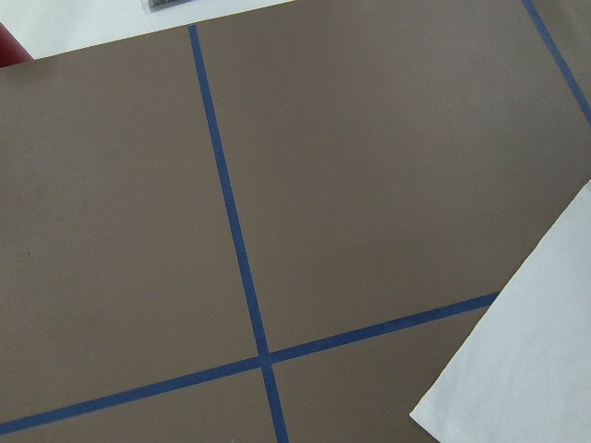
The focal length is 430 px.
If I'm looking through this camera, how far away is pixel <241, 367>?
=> 395 mm.
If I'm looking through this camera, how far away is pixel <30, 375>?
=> 397 mm.
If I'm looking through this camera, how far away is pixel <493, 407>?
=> 378 mm.
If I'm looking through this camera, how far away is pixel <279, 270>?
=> 422 mm.
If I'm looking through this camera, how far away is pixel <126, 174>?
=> 458 mm.
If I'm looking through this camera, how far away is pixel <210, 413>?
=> 383 mm.
